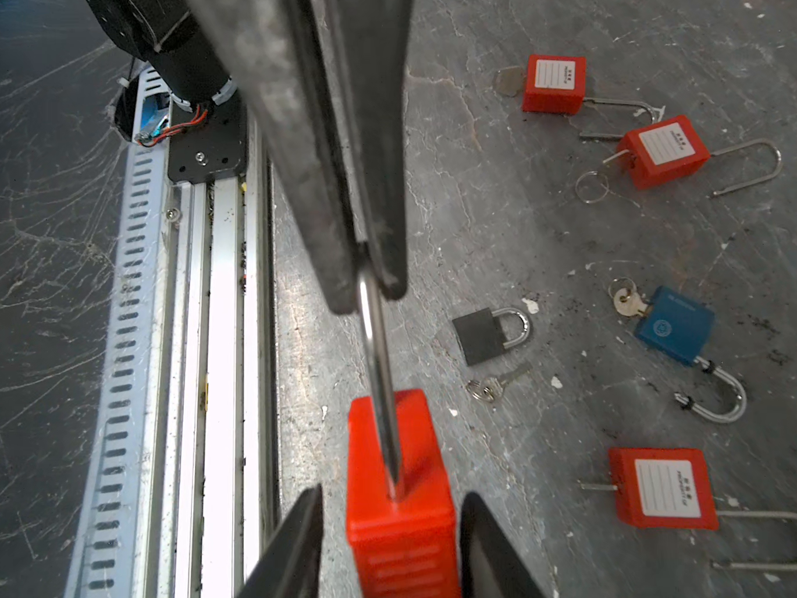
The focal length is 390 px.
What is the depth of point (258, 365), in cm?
29.7
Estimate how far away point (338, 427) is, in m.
0.274
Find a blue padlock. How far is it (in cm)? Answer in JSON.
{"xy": [676, 326], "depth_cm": 25.3}
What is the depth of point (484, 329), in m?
0.270
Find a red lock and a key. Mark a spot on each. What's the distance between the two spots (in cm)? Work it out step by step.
Red lock: pixel (555, 74), depth ≈ 31.7 cm
Key: pixel (486, 392), depth ≈ 26.7 cm
Difference in the image plane ≈ 23.8 cm
Depth difference = 31.7 - 26.7 = 5.0 cm
Total distance = √(difference in the image plane² + depth difference²) = √(23.8² + 5.0²) = 24.3 cm
